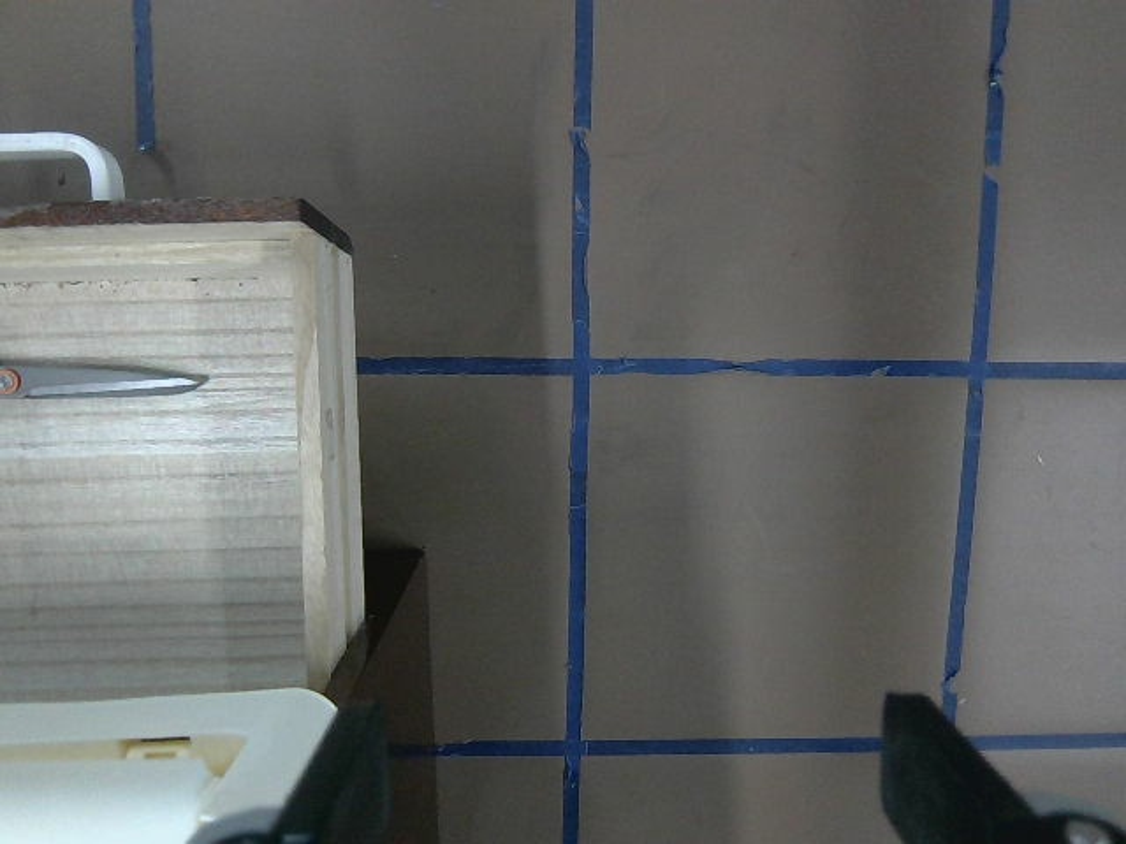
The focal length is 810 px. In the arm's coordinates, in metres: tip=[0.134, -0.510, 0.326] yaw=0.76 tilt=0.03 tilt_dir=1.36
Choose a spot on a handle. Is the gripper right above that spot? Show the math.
Handle: pixel (32, 145)
Spot straight below the gripper: (574, 478)
Offset right in the image ≈ -0.218 m
Offset up in the image ≈ 0.161 m
Image right, in the arm's axes = (cos(yaw), sin(yaw)) = (cos(0.76), sin(0.76)) = (0.725, 0.689)
Image up, in the arm's axes = (-sin(yaw), cos(yaw)) = (-0.689, 0.725)
Move = offset right · image right + offset up · image up = -0.218 · (0.725, 0.689) + 0.161 · (-0.689, 0.725) = (-0.269, -0.033) m
Target = tip + move = (0.134, -0.510) + (-0.269, -0.033) = (-0.135, -0.543) m
Length of the move = √((-0.269)² + (-0.033)²) = 0.271 m
Lined up (within 0.02 m)? 0.271 ≥ 0.02, so no
